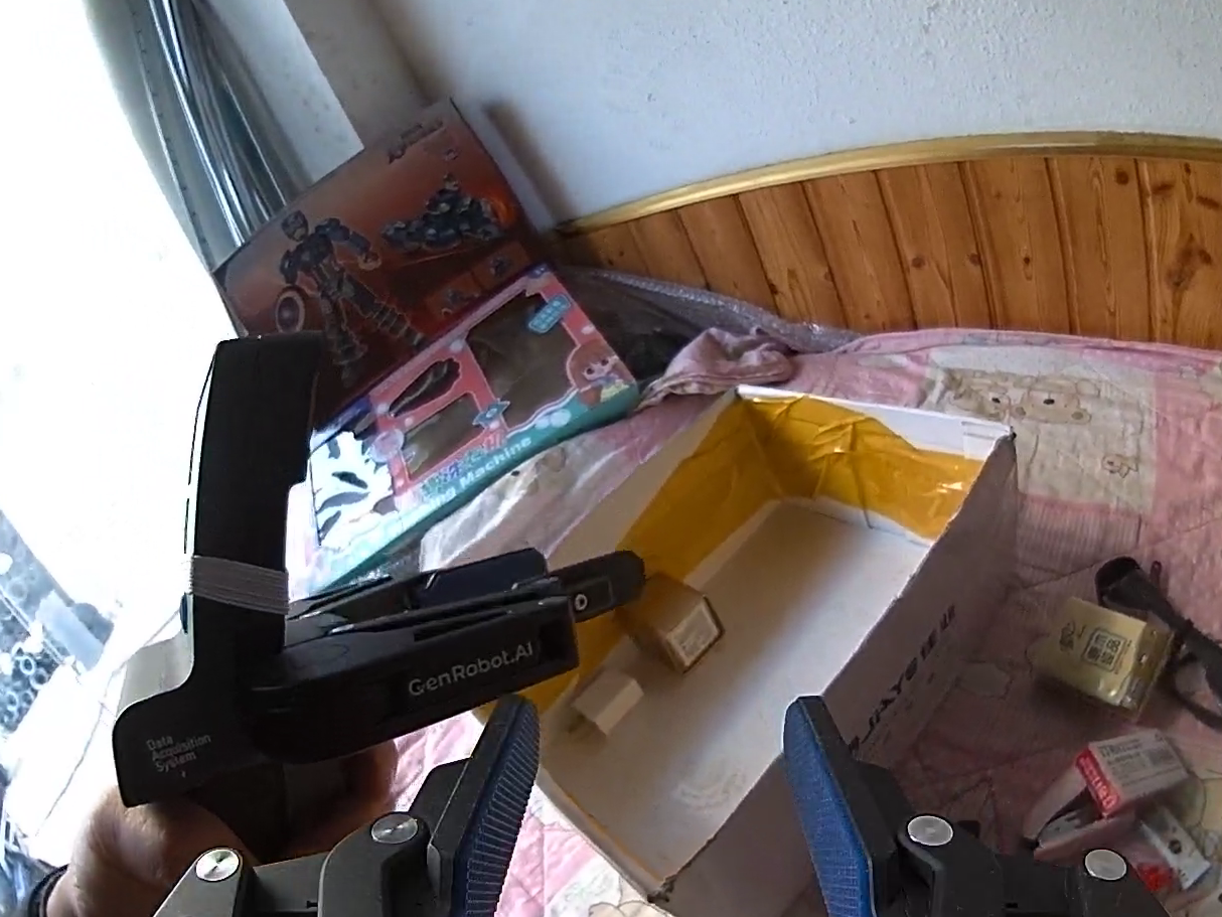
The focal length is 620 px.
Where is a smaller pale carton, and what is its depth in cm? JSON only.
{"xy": [609, 701], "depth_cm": 41.8}
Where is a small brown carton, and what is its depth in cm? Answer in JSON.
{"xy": [681, 625], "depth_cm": 41.6}
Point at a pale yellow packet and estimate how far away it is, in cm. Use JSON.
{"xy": [1107, 653], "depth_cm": 27.3}
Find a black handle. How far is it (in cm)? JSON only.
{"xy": [342, 648], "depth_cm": 13.1}
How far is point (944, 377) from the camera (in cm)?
57.2
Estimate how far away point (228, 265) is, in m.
0.69
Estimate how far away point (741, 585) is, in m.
0.48
